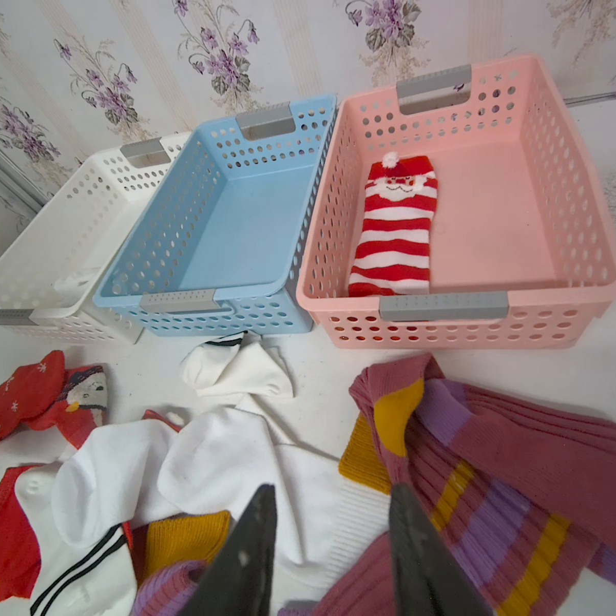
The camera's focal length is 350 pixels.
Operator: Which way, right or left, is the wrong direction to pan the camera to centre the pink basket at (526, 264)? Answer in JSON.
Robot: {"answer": "left"}
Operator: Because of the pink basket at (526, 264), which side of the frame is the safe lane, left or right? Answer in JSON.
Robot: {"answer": "left"}
